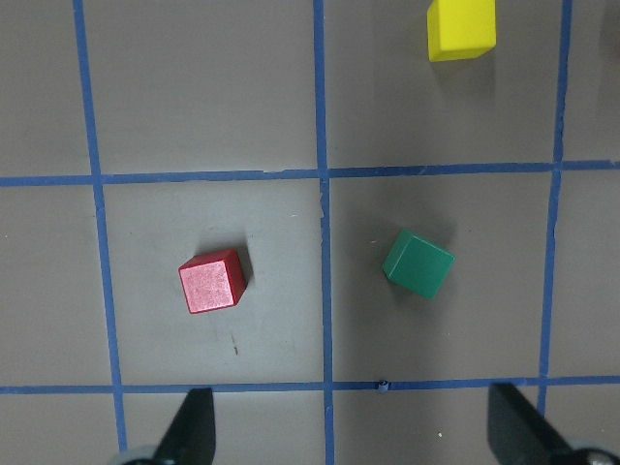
Question: What distance is the red block at pixel (211, 280) from the camera at?
Answer: Approximately 43.8 cm

Question: From where this photo was taken, how far away is point (452, 410)?
Answer: Approximately 51.0 cm

Question: i need the depth for point (559, 123)
Answer: Approximately 45.3 cm

Question: Please estimate how far the red block at pixel (211, 280) lies from point (170, 325).
Answer: Approximately 10.3 cm

Question: how far is it point (311, 240) to point (559, 123)
Answer: Approximately 28.0 cm

Question: 30 cm — is point (72, 198) closer than that to the camera? Yes or no?
Answer: No

Question: Distance of point (170, 325) from the lens?
Answer: Approximately 49.9 cm

Question: How far is point (72, 198) located from point (452, 410)?
Answer: Approximately 48.0 cm

